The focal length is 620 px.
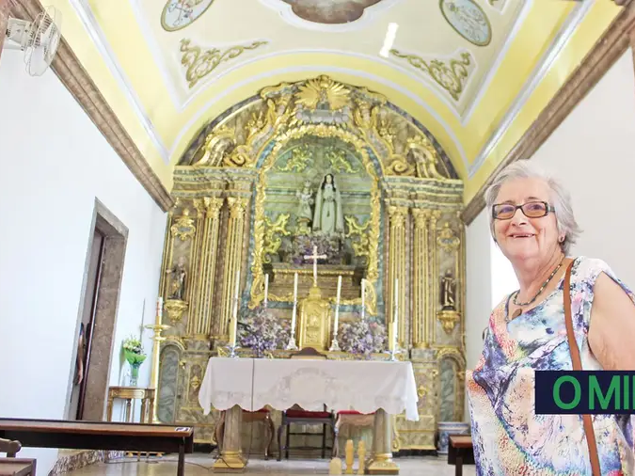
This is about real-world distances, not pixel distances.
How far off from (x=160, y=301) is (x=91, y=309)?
0.81 metres

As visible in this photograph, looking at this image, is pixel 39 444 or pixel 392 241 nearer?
pixel 39 444

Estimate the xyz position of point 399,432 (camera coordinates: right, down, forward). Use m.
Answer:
(1.15, 2.72, 8.68)

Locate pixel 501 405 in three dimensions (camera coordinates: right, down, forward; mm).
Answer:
(374, 340, 1243)

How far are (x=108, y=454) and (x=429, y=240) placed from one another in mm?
5265

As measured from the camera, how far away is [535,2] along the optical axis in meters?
5.95

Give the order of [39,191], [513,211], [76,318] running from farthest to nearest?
[76,318] > [39,191] > [513,211]

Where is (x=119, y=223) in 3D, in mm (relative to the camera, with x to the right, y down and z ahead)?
(-2285, -168, 7362)

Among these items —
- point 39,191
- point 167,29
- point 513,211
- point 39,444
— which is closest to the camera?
point 513,211

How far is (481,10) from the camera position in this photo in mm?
6990

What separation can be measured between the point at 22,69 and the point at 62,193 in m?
1.26

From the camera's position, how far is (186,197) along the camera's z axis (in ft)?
31.5

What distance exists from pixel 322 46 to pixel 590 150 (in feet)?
16.6

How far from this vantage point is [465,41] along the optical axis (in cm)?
777

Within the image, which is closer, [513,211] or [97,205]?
[513,211]

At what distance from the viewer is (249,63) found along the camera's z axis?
30.5ft

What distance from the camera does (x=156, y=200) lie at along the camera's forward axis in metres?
9.02

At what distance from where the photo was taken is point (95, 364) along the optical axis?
7275 mm

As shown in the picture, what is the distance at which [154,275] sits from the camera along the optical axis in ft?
29.6

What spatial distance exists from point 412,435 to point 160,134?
544 centimetres

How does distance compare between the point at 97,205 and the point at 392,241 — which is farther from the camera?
the point at 392,241

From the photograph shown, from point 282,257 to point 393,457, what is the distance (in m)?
3.37

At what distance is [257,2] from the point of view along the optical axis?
312 inches
